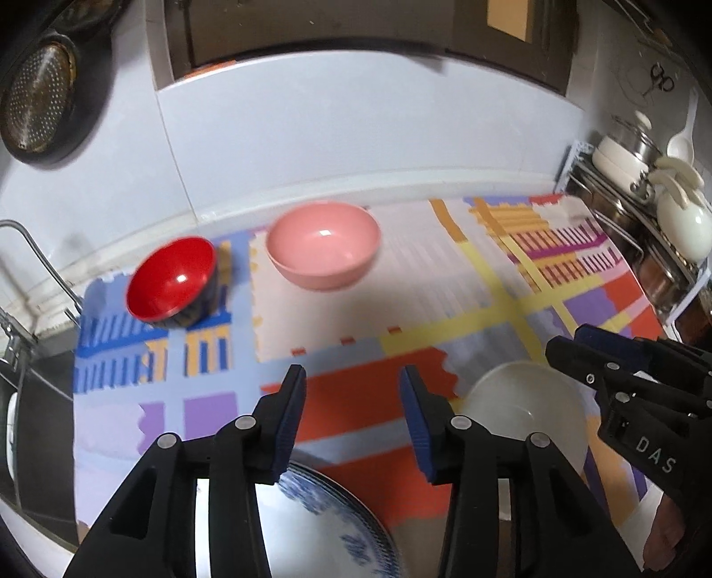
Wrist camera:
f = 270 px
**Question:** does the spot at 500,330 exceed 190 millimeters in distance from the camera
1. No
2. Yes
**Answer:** 2. Yes

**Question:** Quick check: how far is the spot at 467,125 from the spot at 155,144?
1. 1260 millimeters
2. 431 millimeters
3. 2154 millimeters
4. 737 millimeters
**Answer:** 2. 431 millimeters

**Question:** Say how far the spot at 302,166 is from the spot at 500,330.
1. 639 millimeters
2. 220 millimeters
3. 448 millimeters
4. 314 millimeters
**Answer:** 4. 314 millimeters

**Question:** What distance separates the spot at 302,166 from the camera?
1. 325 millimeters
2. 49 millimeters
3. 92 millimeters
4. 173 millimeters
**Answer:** 1. 325 millimeters

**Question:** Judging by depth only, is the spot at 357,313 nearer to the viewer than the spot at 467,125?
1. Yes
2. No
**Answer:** 1. Yes

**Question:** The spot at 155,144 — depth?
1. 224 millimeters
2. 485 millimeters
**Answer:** 1. 224 millimeters

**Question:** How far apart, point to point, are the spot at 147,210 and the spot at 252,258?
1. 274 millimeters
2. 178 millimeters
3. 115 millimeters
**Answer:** 2. 178 millimeters

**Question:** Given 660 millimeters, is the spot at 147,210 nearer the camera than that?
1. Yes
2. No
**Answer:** 1. Yes

